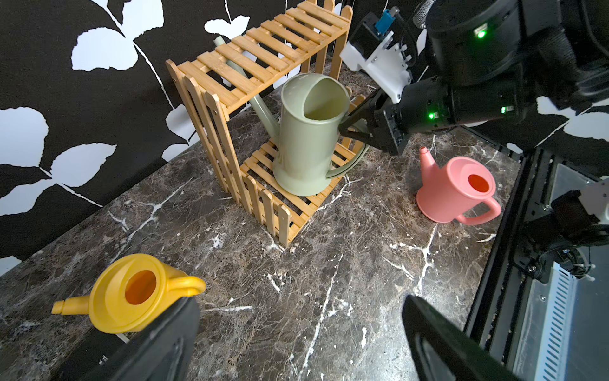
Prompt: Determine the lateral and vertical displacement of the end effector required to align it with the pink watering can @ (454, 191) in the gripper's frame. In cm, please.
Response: 30.6 cm to the right, then 11.3 cm down.

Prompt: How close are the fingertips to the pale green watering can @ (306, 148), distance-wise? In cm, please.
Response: Roughly 29.1 cm.

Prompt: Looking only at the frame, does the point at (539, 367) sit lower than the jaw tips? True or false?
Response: True.

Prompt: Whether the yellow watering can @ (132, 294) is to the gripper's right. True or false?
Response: False.

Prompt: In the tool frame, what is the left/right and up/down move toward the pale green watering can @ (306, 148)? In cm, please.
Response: 1.3 cm to the right, then 2.6 cm down.

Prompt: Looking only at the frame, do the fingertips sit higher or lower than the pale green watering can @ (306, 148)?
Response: Lower.

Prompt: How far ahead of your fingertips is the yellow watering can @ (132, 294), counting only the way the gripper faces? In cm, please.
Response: Roughly 14.0 cm.

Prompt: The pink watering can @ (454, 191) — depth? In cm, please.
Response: Roughly 41.9 cm.

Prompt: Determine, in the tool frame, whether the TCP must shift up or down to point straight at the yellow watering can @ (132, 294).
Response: Down.

